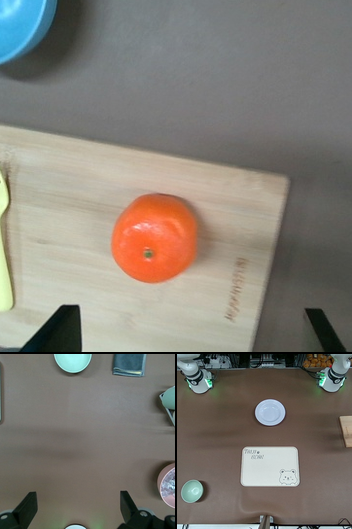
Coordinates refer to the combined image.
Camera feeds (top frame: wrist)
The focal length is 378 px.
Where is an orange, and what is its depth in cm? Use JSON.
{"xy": [154, 238], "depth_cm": 30.3}
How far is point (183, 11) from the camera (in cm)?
32.5
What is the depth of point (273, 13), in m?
0.32
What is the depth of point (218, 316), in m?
0.38
